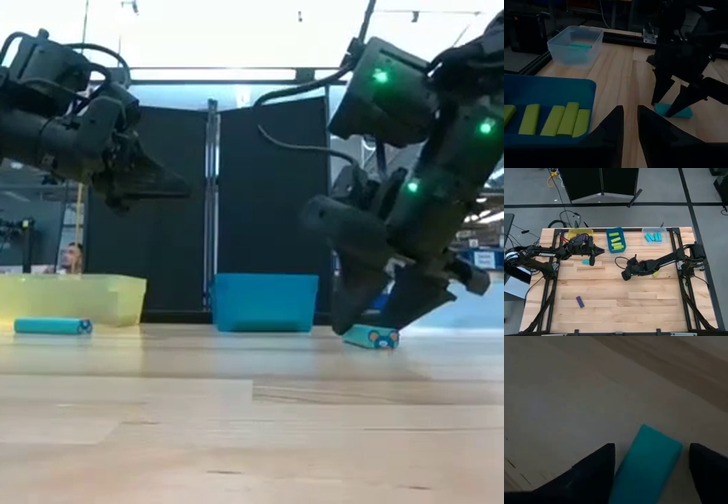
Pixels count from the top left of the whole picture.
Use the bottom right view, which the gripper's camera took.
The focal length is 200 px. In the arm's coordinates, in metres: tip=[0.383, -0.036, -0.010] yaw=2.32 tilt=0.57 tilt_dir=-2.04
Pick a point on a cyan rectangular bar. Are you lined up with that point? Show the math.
Cyan rectangular bar: pixel (642, 466)
Spot straight below the gripper: (654, 449)
Gap right in the picture ≈ -0.005 m
Gap up in the picture ≈ -0.009 m
Picture right, in the arm's axes = (cos(yaw), sin(yaw)) = (cos(2.32), sin(2.32)) = (-0.681, 0.732)
Picture up, in the arm's axes = (-sin(yaw), cos(yaw)) = (-0.732, -0.681)
Move = gap right × picture right + gap up × picture up = -0.005 × (-0.681, 0.732) + (-0.009) × (-0.732, -0.681) = (0.010, 0.002) m
Goal = tip + move = (0.383, -0.036) + (0.010, 0.002) = (0.393, -0.034) m
Distance to move = √(0.010² + 0.002²) = 0.010 m
Lined up (within 0.02 m)? 0.010 < 0.02, so yes
